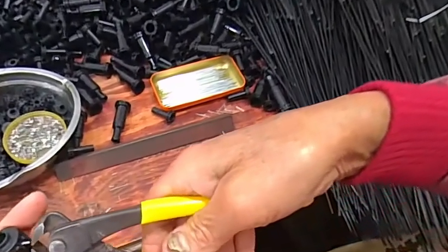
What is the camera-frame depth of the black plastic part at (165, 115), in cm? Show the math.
Opposite edges: (151, 111), (175, 117)
Physical size across the view: about 3.9 cm
Size in the image = sqrt((175 - 151)^2 + (117 - 111)^2) = 25 px
Focal length: about 350 px
Depth = focal length * physical size / size in the image = 350 * 3.9 / 25 = 54.6 cm
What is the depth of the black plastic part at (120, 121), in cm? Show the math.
Opposite edges: (123, 100), (118, 143)
Physical size across the view: about 6.5 cm
Size in the image = sqrt((123 - 118)^2 + (143 - 100)^2) = 43 px
Depth = focal length * physical size / size in the image = 350 * 6.5 / 43 = 52.9 cm
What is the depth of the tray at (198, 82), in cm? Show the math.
Opposite edges: (154, 95), (240, 71)
Physical size across the view: about 14.8 cm
Size in the image = sqrt((240 - 154)^2 + (95 - 71)^2) = 89 px
Depth = focal length * physical size / size in the image = 350 * 14.8 / 89 = 58.2 cm
